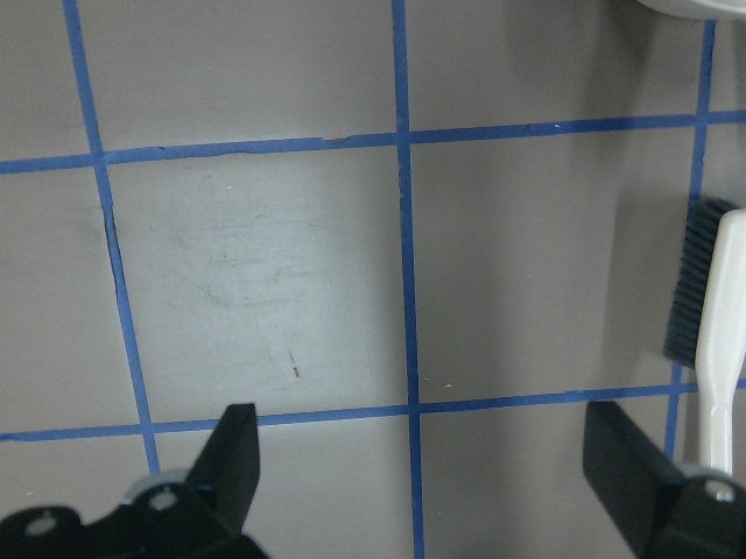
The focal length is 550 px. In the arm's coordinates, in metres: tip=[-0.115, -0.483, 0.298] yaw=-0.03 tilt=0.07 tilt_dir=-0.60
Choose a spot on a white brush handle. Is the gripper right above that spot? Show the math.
White brush handle: at (720, 340)
Spot straight below the gripper: (382, 237)
Offset right in the picture ~ 0.265 m
Offset up in the picture ~ -0.081 m
Picture right, in the arm's axes = (cos(yaw), sin(yaw)) = (cos(-0.03), sin(-0.03)) = (1.000, -0.030)
Picture up, in the arm's axes = (-sin(yaw), cos(yaw)) = (0.030, 1.000)
Move = offset right * picture right + offset up * picture up = 0.265 * (1.000, -0.030) + (-0.081) * (0.030, 1.000) = (0.263, -0.089) m
Target = tip + move = (-0.115, -0.483) + (0.263, -0.089) = (0.148, -0.572) m
Length of the move = sqrt(0.263**2 + (-0.089)**2) = 0.278 m
Lined up (within 0.02 m)? 0.278 >= 0.02, so no
